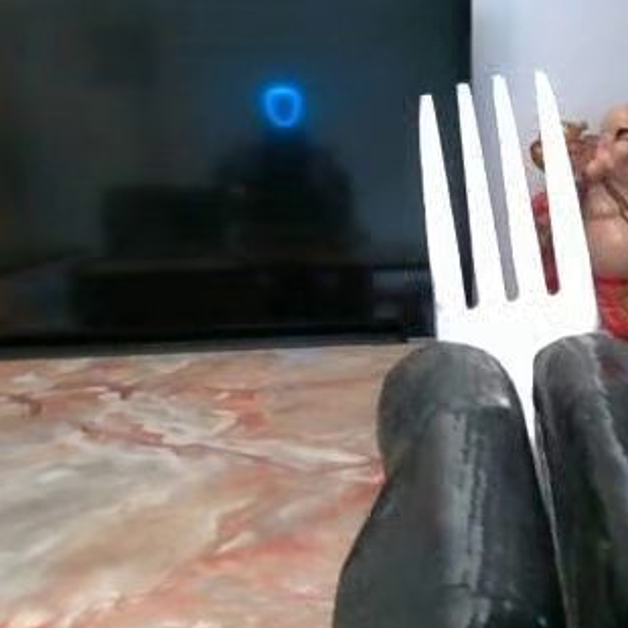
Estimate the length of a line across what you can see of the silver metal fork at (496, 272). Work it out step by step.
Physical size ≈ 2.2 cm
Opposite edges: (433, 281), (588, 259)
Apparent size = √((588 − 433)² + (281 − 259)²) = 157 px
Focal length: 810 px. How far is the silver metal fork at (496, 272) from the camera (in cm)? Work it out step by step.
Distance = focal length × physical size ÷ apparent size = 810 × 2.2 ÷ 157 = 11.4 cm
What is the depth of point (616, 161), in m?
0.93
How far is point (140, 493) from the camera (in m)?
0.47
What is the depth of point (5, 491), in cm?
48.1
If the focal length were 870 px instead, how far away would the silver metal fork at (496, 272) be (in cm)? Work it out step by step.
Distance = focal length × physical size ÷ apparent size = 870 × 2.2 ÷ 157 = 12.2 cm
